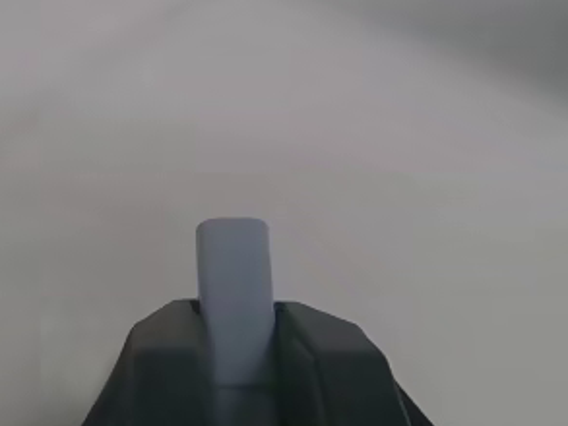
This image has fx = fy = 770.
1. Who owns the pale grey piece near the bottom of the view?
Can't tell from the photo.
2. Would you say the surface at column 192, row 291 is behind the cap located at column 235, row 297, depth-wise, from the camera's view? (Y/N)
Y
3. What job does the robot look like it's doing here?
Possibly moving a small item; it's unclear.
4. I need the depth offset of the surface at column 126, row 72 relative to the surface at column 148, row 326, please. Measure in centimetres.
13.1 cm
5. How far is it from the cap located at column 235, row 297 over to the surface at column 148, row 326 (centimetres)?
1.2 cm
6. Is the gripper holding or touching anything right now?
It seems to have a short, pale grey, rounded-end piece between its dark jaws.
